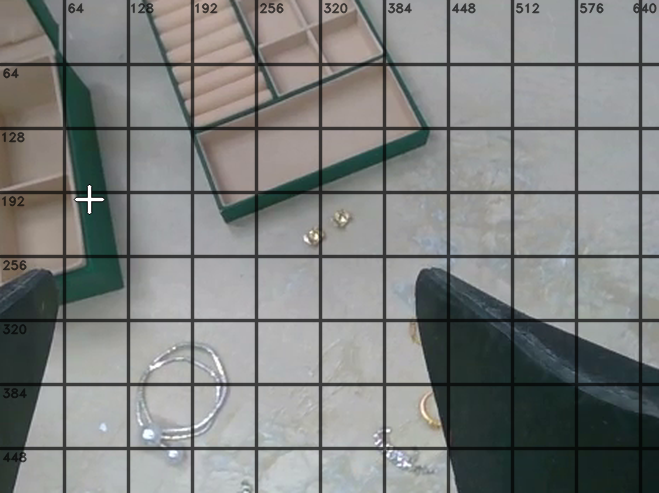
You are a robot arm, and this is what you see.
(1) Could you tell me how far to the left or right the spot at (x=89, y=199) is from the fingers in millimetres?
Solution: 102 left
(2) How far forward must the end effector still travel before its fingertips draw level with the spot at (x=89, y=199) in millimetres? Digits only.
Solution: 192
